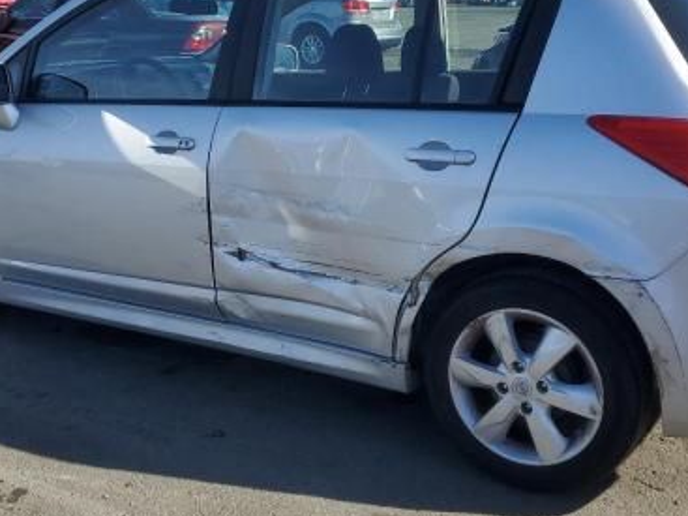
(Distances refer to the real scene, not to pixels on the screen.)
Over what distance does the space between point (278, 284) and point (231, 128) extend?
0.60 metres

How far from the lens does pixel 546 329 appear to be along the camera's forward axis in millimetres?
3262

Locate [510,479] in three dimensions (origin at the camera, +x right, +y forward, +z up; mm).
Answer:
(545, 3396, -722)

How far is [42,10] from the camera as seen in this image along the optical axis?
1405 cm

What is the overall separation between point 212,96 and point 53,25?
0.95m

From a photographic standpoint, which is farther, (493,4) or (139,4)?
(139,4)

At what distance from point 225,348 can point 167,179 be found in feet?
2.23

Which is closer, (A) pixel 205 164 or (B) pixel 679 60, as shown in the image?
(B) pixel 679 60

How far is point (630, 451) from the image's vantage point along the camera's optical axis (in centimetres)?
328

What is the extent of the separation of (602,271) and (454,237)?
0.49 meters

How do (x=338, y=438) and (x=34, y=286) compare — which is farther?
(x=34, y=286)

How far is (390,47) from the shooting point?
11.8ft

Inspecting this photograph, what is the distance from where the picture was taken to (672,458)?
360 centimetres

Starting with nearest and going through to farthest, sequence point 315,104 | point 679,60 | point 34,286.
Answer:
point 679,60 < point 315,104 < point 34,286

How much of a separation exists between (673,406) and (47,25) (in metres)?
2.97

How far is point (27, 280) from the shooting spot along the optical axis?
14.8 feet

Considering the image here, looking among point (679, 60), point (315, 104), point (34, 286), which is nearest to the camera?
point (679, 60)

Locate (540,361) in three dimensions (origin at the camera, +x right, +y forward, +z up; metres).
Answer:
(0.62, 3.25, -0.32)

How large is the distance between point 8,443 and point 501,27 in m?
2.27

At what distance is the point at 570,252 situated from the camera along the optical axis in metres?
3.11

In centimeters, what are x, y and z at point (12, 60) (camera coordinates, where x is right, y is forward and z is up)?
(-145, 448, 86)

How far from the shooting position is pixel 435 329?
11.3 ft

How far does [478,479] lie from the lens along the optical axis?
3480 mm
